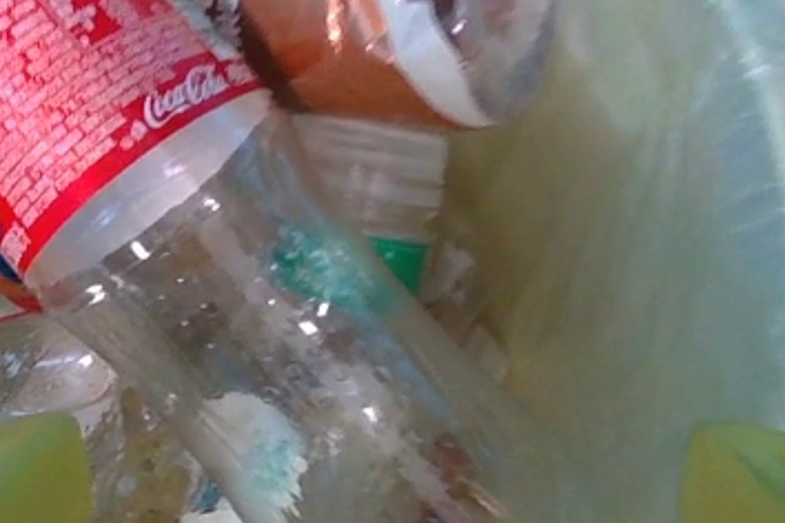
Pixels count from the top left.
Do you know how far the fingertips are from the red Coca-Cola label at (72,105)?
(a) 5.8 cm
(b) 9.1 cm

(b)

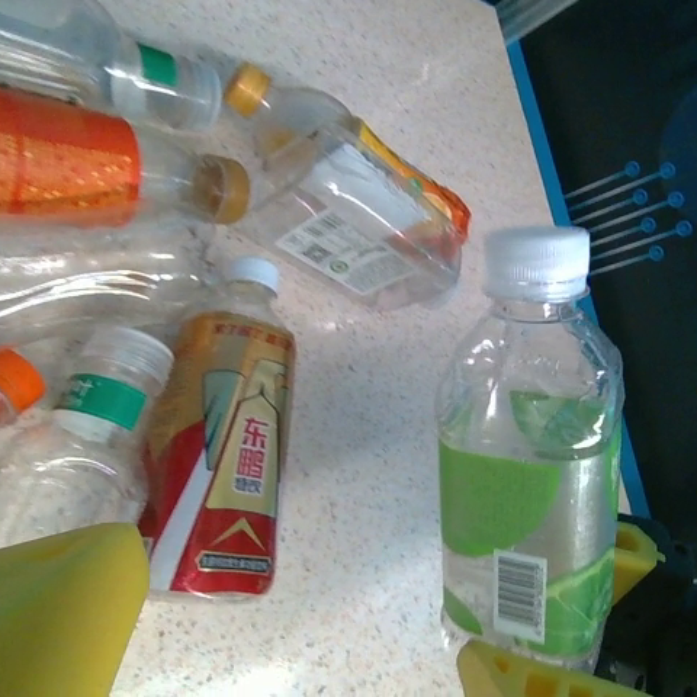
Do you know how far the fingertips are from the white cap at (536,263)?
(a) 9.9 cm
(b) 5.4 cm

(a)

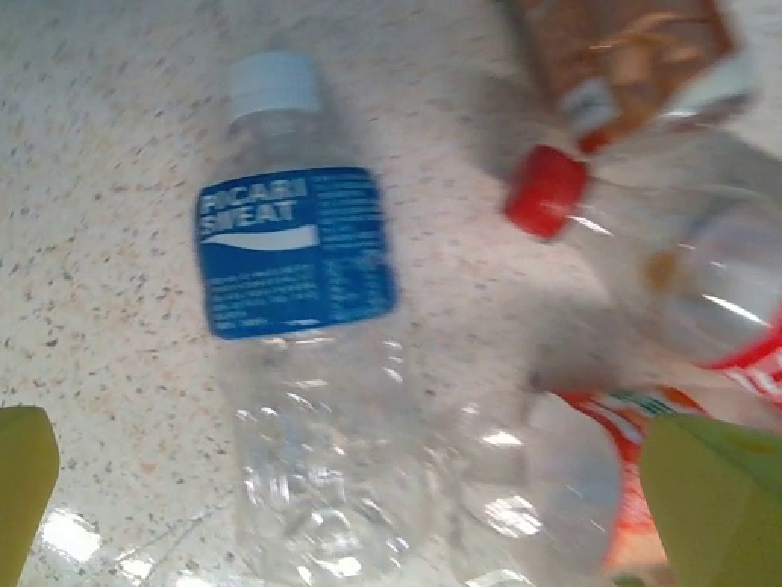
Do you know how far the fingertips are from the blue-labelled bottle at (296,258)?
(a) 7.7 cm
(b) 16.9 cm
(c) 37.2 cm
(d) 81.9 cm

(a)

